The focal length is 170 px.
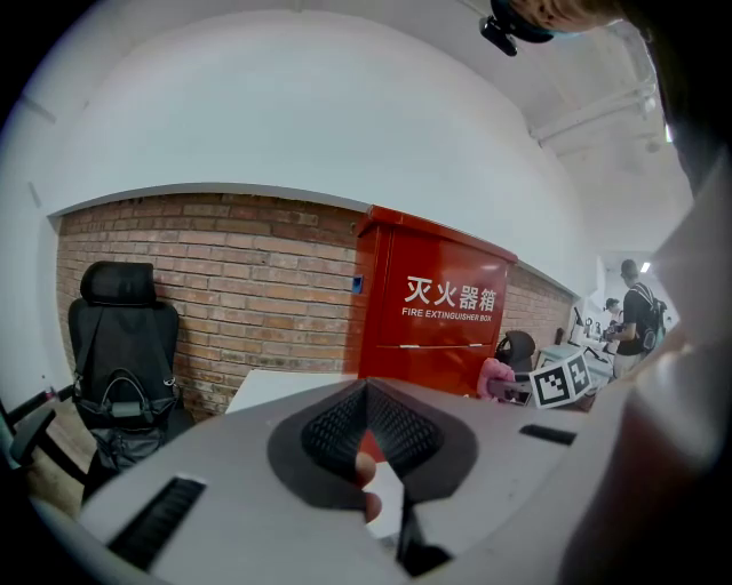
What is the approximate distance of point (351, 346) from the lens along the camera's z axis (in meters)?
0.354

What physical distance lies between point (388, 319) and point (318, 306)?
0.461 meters

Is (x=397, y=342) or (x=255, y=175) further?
(x=255, y=175)

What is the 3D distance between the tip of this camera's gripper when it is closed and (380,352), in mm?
175

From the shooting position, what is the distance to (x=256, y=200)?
0.568 meters

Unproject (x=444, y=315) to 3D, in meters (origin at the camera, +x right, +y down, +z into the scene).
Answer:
(0.145, 0.041, 0.299)

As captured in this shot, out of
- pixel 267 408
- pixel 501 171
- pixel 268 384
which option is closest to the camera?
pixel 267 408

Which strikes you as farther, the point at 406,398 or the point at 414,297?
the point at 414,297

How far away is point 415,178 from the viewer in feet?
1.897

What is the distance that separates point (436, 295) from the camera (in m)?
0.290

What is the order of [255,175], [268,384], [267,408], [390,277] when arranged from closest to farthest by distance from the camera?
[267,408] < [390,277] < [255,175] < [268,384]

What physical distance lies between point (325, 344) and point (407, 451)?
0.675 m

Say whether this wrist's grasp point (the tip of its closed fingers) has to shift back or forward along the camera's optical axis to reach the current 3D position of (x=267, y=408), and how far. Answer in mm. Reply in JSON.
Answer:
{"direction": "back", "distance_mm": 43}

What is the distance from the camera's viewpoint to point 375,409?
9.5 cm

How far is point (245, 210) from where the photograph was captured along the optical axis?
1.842ft

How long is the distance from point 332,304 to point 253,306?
0.315 m

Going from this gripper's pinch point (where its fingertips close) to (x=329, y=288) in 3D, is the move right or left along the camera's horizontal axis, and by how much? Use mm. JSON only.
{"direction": "left", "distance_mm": 148}

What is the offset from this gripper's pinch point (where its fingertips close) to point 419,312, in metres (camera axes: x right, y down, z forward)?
(0.084, -0.021, 0.177)

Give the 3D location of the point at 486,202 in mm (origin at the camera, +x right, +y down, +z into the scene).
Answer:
(600, -449, 693)

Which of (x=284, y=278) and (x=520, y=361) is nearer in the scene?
(x=284, y=278)

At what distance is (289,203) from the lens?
0.606 meters

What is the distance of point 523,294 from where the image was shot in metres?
1.119

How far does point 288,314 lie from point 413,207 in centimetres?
63.1

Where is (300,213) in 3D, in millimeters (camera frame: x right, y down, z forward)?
(-254, -317, 622)

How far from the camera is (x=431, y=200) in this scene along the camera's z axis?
60.8 cm

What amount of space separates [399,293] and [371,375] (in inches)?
5.79

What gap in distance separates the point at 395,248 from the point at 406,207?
41.2cm
